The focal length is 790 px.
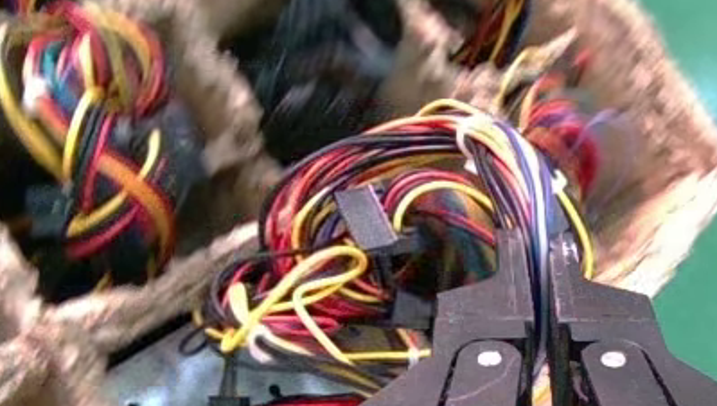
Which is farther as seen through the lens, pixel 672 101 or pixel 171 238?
pixel 672 101

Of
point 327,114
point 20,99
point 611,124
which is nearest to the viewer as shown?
point 20,99

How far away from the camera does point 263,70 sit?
28.7cm

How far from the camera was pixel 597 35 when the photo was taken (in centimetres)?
37.0

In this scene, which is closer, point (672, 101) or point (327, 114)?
point (327, 114)

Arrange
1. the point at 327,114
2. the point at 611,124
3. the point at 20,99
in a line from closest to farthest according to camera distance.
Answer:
the point at 20,99 < the point at 327,114 < the point at 611,124

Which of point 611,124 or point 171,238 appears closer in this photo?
point 171,238

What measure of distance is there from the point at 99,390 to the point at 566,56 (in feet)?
0.85

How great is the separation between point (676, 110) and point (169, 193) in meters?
0.25

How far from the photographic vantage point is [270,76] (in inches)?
11.05

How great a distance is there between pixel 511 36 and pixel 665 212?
106 mm

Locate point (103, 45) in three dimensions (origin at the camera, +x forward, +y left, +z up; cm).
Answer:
(23.1, 6.8, 4.3)

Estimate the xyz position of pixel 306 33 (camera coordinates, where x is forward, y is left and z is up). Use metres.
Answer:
(0.247, 0.015, 0.051)

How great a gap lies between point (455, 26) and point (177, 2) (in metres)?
0.13

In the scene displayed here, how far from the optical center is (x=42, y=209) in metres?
0.25

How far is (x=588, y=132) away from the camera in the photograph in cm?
31.6

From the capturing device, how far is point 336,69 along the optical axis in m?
0.25

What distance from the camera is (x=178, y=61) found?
26.9 cm

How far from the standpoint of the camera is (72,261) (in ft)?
0.78

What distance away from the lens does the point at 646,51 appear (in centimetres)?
36.4

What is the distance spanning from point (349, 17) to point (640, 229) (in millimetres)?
170

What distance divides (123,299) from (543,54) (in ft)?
0.72

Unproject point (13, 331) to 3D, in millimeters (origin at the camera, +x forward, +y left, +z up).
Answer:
(210, 85, -33)
